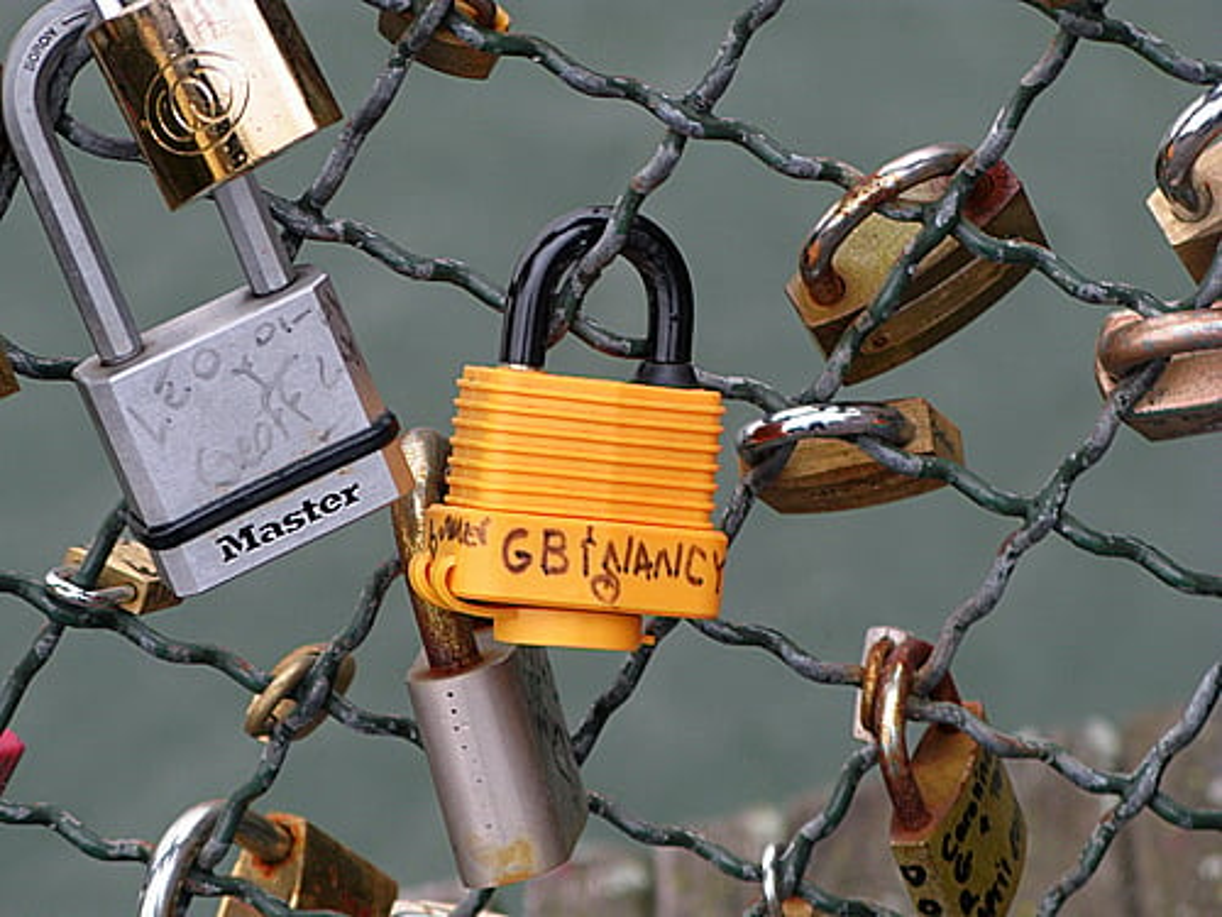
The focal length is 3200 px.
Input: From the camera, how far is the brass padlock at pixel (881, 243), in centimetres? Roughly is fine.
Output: I'd estimate 52 centimetres.
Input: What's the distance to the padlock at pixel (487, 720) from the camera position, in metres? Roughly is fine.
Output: Around 0.52 metres.
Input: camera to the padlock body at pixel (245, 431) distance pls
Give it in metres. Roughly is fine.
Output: I'd say 0.48 metres.
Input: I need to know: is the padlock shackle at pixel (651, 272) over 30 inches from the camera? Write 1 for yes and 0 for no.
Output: 0
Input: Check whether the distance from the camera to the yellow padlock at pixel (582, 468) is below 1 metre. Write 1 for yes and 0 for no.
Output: 1
